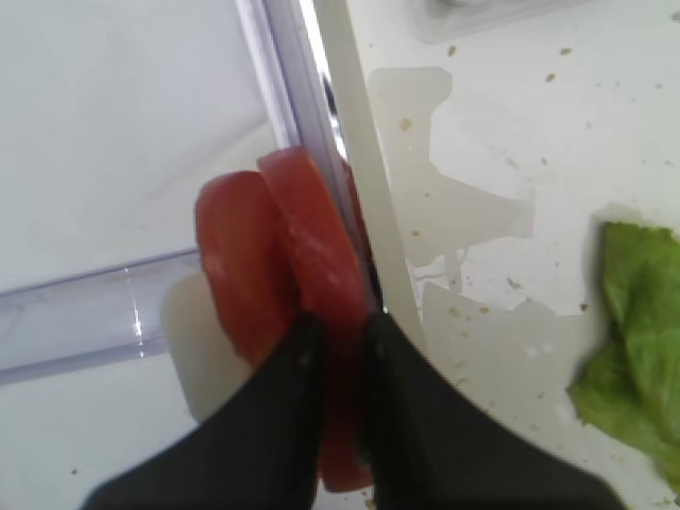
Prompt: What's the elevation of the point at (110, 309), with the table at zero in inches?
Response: Relative to the table, the height of the point at (110, 309) is 0 inches.

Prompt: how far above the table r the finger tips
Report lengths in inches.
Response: To bring its tips level with the table, the hand must descend 2 inches.

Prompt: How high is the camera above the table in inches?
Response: The lens's height over the table is 7 inches.

